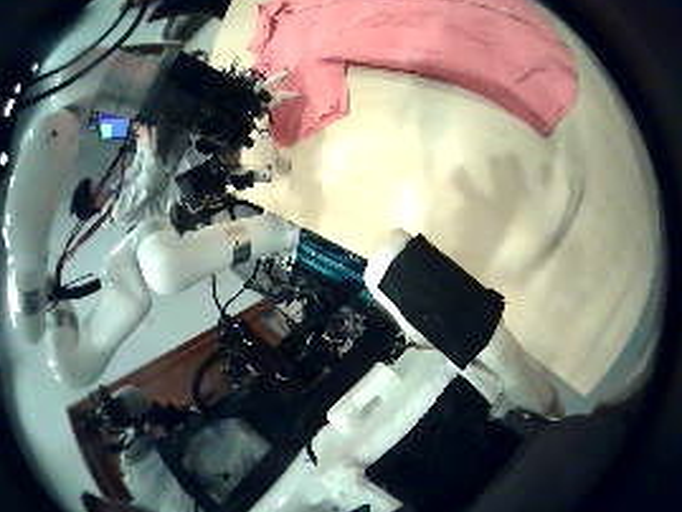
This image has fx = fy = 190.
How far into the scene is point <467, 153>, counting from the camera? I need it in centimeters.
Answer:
roughly 20.2 centimeters
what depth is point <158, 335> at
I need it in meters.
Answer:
roughly 1.014 meters
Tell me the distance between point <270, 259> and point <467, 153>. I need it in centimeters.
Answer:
roughly 48.3 centimeters
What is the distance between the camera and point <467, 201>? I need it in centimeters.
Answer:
roughly 22.2 centimeters
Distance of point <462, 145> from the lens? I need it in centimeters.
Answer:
roughly 20.2 centimeters
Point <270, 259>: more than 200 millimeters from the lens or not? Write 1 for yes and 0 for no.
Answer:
1
